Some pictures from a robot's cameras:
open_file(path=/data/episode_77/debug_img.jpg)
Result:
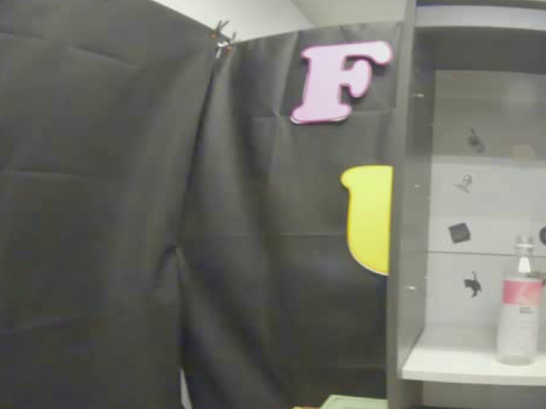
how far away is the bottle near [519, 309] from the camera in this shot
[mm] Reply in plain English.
Close to 417 mm.
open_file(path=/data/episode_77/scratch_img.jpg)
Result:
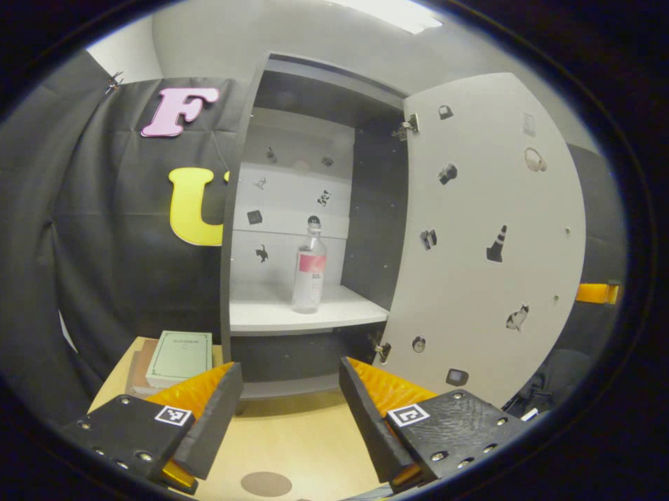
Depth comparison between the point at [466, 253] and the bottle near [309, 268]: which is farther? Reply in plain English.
That's the bottle near [309, 268].
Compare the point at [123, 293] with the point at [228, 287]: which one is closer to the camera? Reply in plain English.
The point at [228, 287] sits closer.
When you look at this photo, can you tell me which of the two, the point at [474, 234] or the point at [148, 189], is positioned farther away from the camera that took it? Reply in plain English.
The point at [148, 189] sits farther back.
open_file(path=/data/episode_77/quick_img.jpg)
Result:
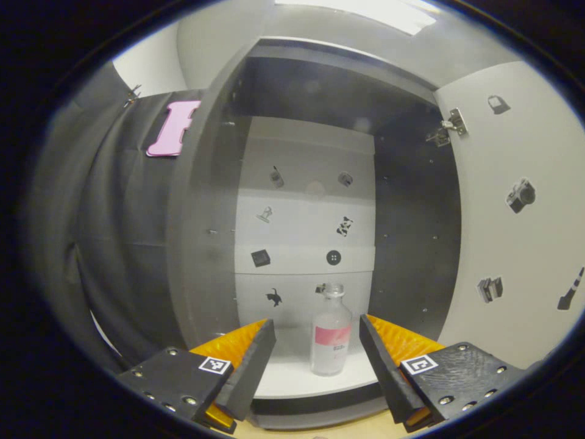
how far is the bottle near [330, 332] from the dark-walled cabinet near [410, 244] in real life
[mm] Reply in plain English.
That's roughly 265 mm.
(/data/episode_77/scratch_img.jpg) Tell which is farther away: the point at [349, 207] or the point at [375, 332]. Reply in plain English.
the point at [349, 207]
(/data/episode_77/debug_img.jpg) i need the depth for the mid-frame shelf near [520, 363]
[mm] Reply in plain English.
397 mm from the camera.
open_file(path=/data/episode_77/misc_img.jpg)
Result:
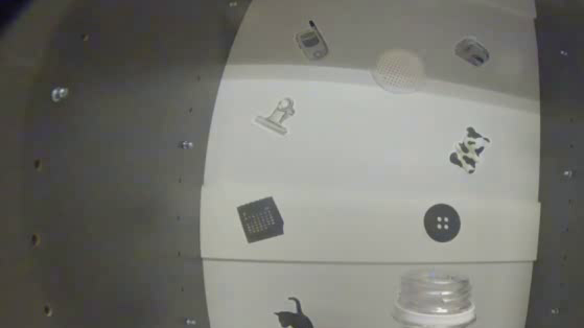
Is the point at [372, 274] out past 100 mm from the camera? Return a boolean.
true
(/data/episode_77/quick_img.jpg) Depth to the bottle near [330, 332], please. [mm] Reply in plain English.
Looks like 227 mm.
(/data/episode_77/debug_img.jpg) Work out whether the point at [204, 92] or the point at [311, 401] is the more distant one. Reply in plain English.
My answer is the point at [204, 92].
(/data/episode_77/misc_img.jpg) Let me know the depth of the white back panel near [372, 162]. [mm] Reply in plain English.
Looks like 315 mm.
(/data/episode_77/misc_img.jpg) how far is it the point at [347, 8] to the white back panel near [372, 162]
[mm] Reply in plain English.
Around 209 mm.
